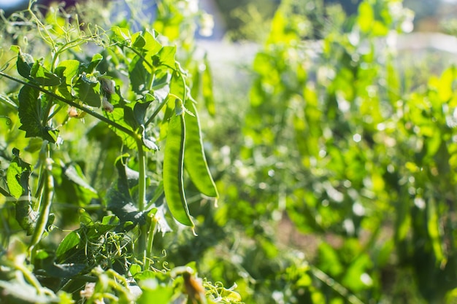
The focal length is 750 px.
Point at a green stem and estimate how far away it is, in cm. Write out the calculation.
Pixel: (142, 197)
Opposite edges: (139, 139), (144, 262)
Size in the image = sqrt((144 - 139)**2 + (262 - 139)**2) = 123 px
Real size ~ 8.1 cm
Depth = focal length * real size / size in the image = 750 * 8.1 / 123 = 49.4 cm
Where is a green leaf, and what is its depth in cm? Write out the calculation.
Pixel: (123, 197)
Opposite edges: (117, 158), (133, 224)
Size in the image = sqrt((133 - 117)**2 + (224 - 158)**2) = 68 px
Real size ~ 4.6 cm
Depth = focal length * real size / size in the image = 750 * 4.6 / 68 = 50.7 cm
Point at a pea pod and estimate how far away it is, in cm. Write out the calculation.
Pixel: (176, 169)
Opposite edges: (176, 105), (179, 221)
Size in the image = sqrt((179 - 176)**2 + (221 - 105)**2) = 116 px
Real size ~ 7.6 cm
Depth = focal length * real size / size in the image = 750 * 7.6 / 116 = 49.1 cm
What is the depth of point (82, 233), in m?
0.463
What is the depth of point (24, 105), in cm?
47.2
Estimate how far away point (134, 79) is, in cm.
51.8
